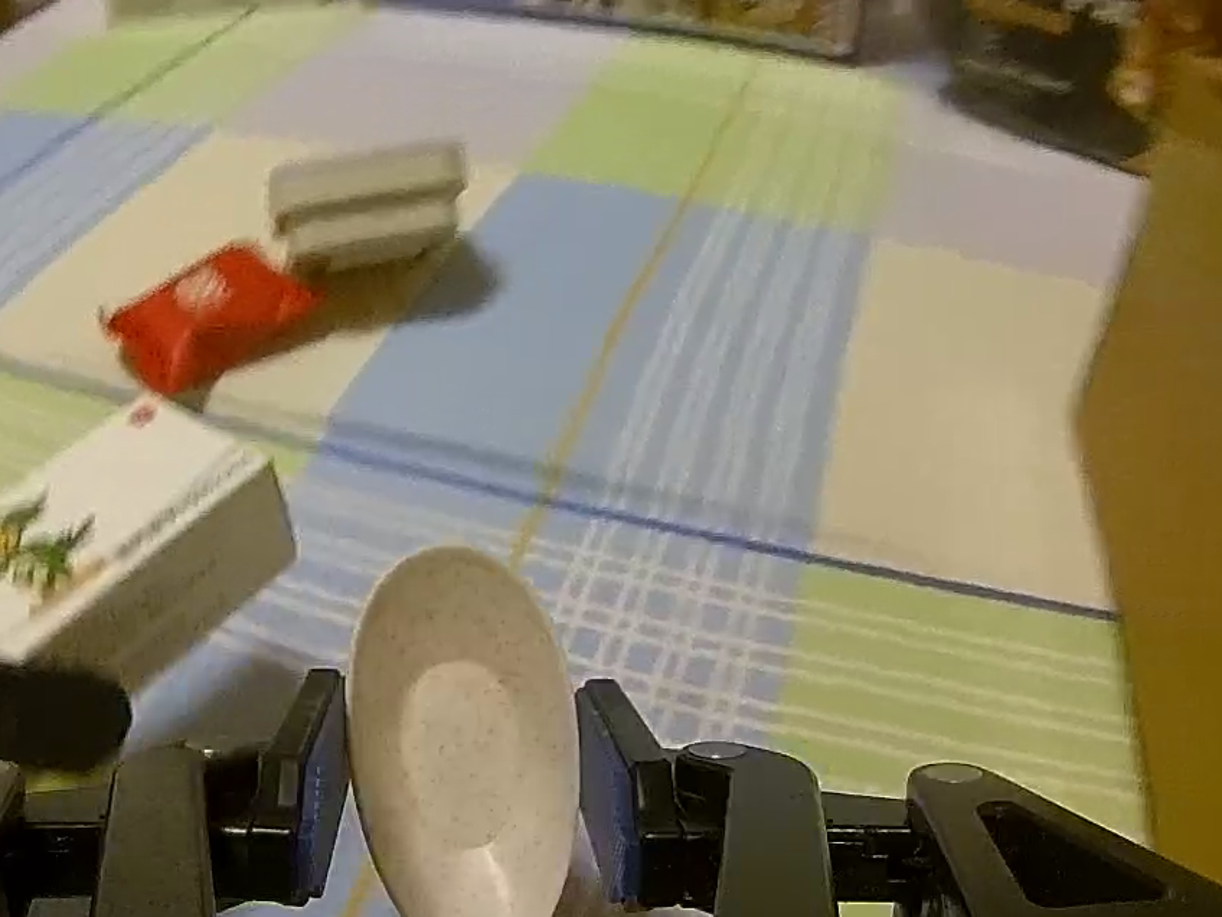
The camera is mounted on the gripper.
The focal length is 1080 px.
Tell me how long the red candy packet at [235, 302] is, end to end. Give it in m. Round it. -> 0.06
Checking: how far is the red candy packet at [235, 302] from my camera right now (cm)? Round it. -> 34
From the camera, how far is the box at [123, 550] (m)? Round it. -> 0.19
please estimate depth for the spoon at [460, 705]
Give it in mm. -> 145
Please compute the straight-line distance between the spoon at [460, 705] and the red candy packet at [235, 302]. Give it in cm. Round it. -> 22
